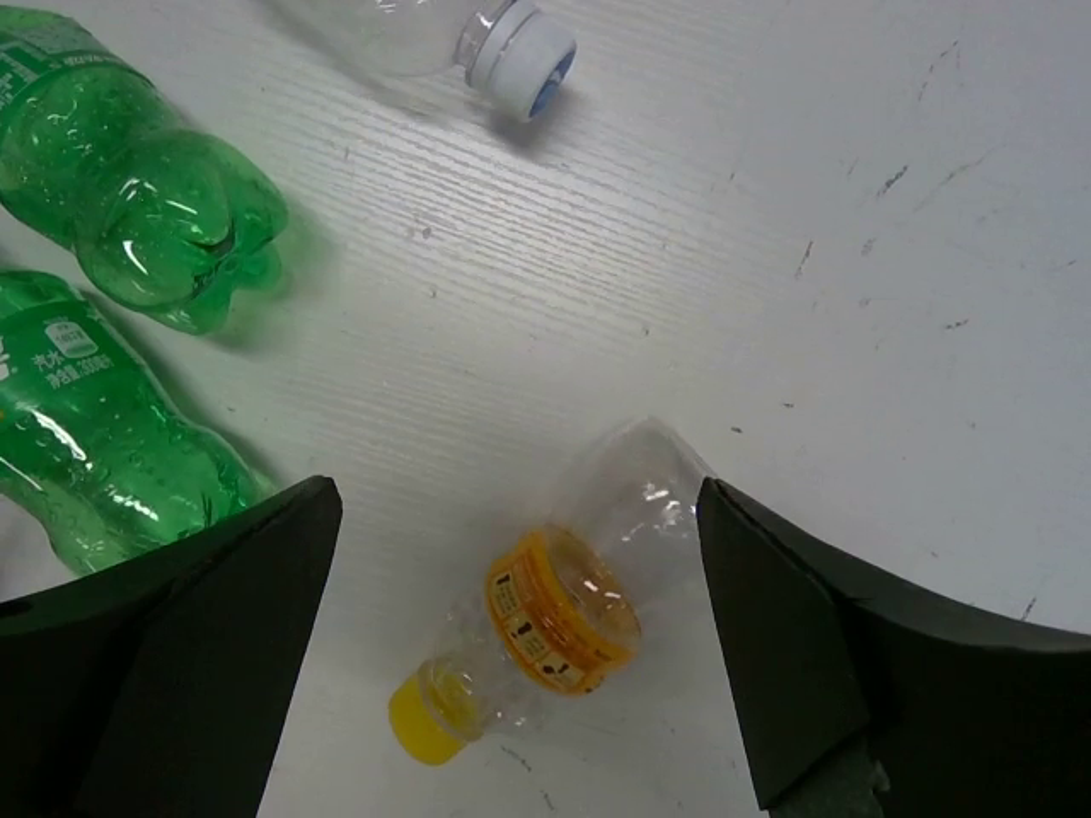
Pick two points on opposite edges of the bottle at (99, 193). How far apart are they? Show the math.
Physical size ~ 5.5 cm
Endpoints: (60, 243), (170, 105)
Size in pixels = sqrt((170 - 60)**2 + (243 - 105)**2) = 176 px
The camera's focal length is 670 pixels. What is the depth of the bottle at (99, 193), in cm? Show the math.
Distance from the camera = focal length * physical size / size in pixels = 670 * 5.5 / 176 = 20.9 cm
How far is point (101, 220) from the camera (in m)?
0.191
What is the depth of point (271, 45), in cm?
24.1
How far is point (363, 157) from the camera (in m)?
0.246
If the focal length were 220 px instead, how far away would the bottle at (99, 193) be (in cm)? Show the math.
Distance from the camera = focal length * physical size / size in pixels = 220 * 5.5 / 176 = 6.9 cm
